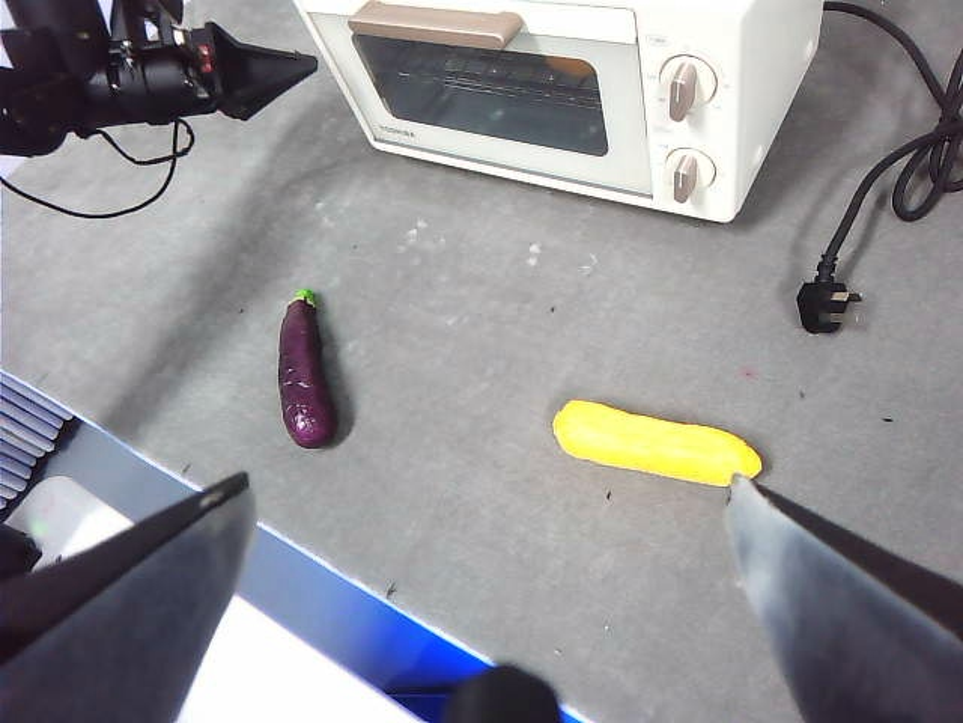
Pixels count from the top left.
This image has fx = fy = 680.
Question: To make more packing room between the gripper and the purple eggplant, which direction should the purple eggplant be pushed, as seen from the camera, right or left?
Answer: Left

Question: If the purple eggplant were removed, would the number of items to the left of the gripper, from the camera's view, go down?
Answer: Yes

